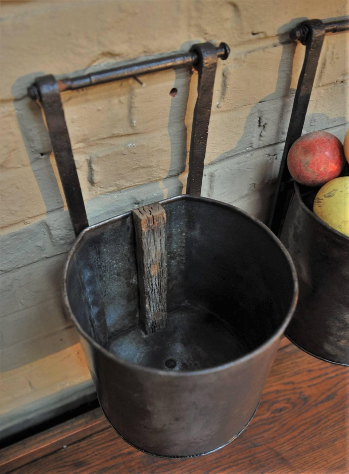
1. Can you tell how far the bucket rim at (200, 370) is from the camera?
60.3 centimetres.
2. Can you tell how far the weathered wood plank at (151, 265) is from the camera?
77.5 centimetres.
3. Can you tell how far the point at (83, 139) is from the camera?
70.4 centimetres.
